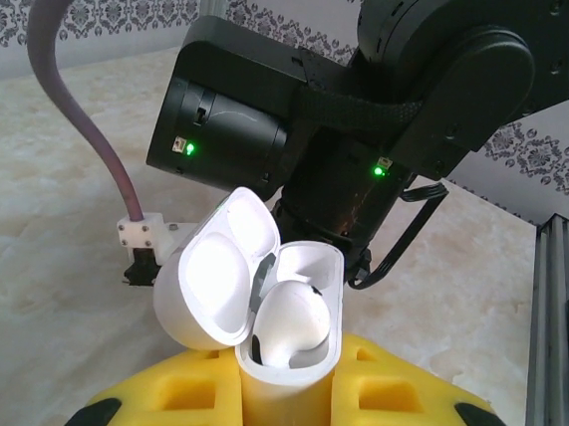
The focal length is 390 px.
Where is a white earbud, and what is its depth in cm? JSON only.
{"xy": [292, 324], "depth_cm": 7.5}
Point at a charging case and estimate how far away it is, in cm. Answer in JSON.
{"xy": [212, 285], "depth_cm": 8.2}
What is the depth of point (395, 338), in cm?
36.0
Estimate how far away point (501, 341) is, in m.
0.390
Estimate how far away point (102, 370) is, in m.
0.271
